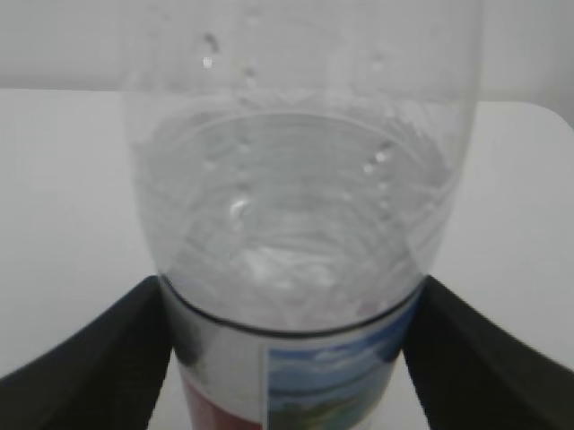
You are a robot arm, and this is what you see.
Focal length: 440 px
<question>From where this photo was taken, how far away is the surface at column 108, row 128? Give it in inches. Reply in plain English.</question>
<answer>About 13.7 inches from the camera.</answer>
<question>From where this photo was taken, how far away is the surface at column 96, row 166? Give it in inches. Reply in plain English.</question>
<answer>About 12.2 inches from the camera.</answer>
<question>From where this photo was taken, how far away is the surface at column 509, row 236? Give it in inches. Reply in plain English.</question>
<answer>About 10.8 inches from the camera.</answer>
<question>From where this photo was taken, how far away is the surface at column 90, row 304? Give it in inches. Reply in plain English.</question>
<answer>About 8.8 inches from the camera.</answer>
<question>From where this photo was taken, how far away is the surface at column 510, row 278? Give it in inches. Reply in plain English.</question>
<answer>About 9.7 inches from the camera.</answer>
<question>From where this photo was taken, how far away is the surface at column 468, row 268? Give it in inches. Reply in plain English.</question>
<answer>About 9.9 inches from the camera.</answer>
